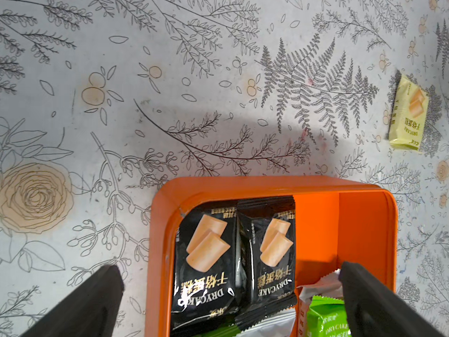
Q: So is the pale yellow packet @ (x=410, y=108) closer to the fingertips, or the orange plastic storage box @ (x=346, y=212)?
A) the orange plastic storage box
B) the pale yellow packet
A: A)
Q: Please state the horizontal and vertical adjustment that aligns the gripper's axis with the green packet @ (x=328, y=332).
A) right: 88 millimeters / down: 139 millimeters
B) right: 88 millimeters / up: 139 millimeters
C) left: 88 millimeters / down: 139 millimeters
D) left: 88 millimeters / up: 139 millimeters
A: A)
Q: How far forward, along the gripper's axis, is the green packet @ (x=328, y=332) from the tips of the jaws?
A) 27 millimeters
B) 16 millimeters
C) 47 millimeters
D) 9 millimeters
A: C)
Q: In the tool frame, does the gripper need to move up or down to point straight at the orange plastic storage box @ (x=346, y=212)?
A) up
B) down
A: B)
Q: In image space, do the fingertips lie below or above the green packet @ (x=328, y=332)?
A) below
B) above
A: B)
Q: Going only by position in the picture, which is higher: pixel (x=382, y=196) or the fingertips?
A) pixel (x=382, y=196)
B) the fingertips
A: A)
